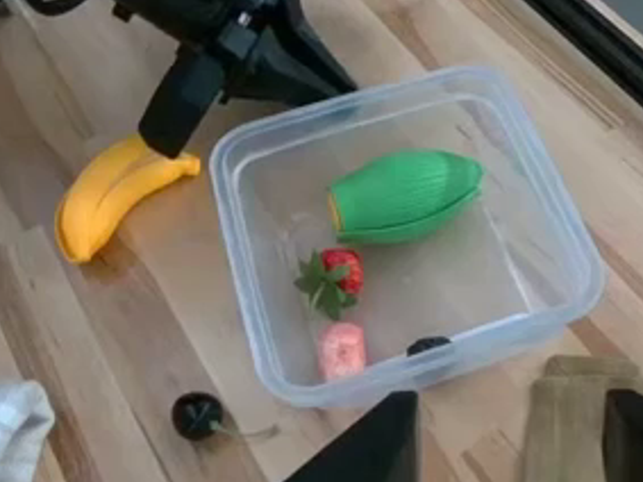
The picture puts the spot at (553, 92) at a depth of 48.0 cm.
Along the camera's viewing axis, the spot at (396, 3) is 55.0 cm out.
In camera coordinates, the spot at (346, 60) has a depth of 52.8 cm.
